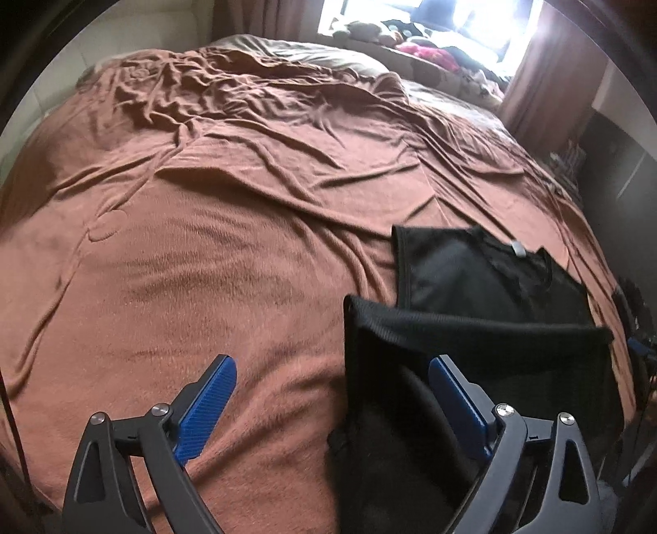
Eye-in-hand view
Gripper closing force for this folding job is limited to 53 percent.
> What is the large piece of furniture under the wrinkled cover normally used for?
sleeping or resting
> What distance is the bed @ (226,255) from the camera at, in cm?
19.0 centimetres
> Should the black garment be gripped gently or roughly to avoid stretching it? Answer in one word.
gently
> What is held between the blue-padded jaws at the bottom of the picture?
nothing, they look open
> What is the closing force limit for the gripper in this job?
53 percent
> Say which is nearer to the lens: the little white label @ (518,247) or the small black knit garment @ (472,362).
the small black knit garment
